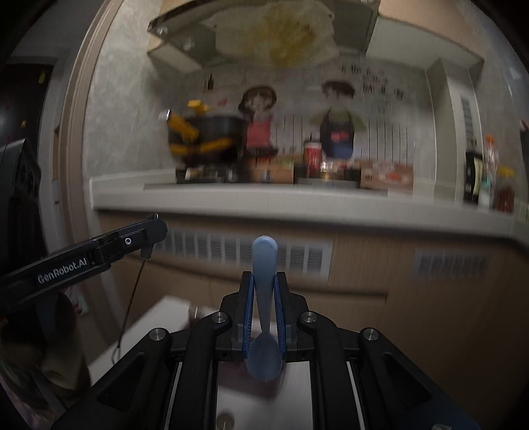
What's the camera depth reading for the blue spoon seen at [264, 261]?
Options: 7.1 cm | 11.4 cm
11.4 cm
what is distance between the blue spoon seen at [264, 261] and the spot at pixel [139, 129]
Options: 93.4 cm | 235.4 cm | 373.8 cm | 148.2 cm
93.4 cm
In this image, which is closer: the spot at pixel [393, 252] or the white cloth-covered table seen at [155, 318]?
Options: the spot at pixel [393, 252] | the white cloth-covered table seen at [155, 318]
the spot at pixel [393, 252]
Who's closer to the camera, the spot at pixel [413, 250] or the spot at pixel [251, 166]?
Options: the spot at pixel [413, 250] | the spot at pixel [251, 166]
the spot at pixel [413, 250]
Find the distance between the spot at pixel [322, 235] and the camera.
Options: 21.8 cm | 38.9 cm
38.9 cm
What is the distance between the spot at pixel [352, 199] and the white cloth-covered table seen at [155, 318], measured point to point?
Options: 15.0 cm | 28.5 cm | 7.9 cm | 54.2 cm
54.2 cm
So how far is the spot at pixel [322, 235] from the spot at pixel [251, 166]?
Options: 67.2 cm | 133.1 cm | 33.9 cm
67.2 cm
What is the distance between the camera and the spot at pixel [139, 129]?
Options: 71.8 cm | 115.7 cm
71.8 cm
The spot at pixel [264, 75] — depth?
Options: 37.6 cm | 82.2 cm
82.2 cm
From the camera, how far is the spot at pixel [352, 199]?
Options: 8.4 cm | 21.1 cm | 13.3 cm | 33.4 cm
33.4 cm
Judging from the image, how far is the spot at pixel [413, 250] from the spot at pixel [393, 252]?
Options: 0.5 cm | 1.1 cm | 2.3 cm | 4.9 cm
4.9 cm
